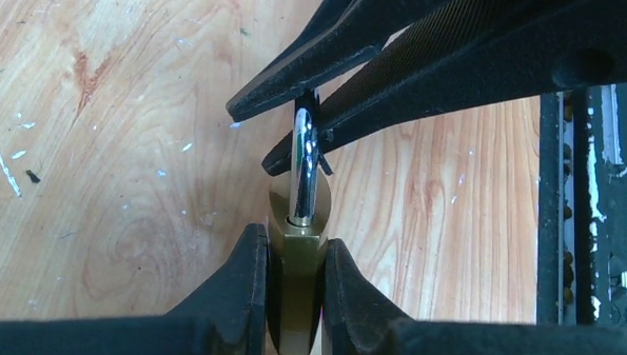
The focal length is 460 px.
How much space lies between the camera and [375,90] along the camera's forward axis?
0.323 feet

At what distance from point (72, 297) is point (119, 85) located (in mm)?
77

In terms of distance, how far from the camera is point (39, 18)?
0.540ft

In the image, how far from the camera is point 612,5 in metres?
0.070

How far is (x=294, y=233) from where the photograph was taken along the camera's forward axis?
10.8 centimetres

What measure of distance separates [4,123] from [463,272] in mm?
179

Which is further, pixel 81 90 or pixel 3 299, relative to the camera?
pixel 81 90

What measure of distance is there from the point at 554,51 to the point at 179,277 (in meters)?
0.125

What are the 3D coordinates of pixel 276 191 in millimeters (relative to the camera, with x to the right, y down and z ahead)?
(-10, 4, 118)

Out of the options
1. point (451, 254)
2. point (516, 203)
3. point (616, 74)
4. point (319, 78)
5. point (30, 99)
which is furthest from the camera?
point (516, 203)

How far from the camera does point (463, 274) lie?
0.189 meters

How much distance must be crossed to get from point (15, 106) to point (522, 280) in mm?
210

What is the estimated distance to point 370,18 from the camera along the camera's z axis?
9.0 cm

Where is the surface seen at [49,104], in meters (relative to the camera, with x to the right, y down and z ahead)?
(-0.092, -0.025, 0.155)

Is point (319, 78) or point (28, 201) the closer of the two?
point (319, 78)

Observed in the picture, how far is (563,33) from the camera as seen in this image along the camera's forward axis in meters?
0.076

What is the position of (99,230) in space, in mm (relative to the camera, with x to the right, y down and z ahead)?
(-70, 17, 147)

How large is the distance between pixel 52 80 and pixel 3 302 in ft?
0.251

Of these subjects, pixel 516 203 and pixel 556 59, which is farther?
pixel 516 203

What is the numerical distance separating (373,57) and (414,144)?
11.3 cm

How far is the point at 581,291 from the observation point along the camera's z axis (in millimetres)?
216

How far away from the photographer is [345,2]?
121 mm

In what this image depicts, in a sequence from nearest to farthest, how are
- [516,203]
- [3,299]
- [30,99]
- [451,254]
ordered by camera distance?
[3,299]
[30,99]
[451,254]
[516,203]
